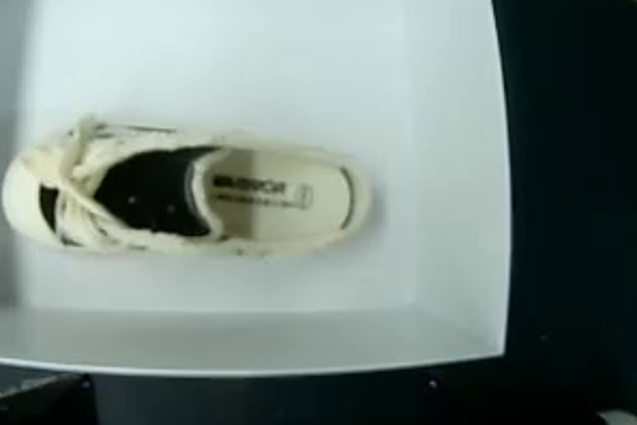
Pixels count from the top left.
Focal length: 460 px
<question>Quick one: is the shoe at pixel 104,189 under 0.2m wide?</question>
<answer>yes</answer>
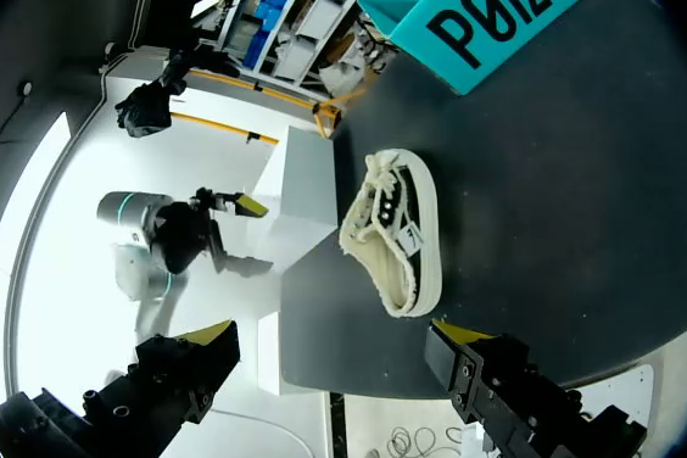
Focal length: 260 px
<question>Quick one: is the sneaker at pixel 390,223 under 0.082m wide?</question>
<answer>no</answer>
